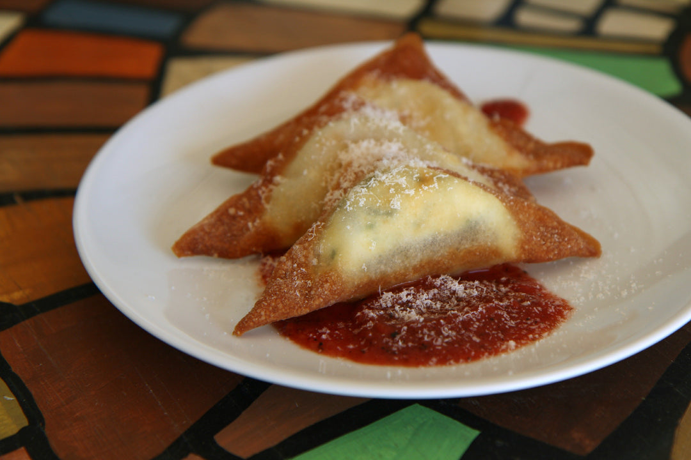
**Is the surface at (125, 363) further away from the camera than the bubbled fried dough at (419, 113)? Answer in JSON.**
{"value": false}

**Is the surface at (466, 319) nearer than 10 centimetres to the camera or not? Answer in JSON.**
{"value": false}

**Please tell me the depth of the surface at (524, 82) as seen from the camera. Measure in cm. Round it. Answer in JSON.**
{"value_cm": 38}

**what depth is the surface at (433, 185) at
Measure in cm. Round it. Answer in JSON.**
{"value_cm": 28}

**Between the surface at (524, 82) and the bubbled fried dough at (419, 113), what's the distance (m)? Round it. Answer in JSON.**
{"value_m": 0.06}

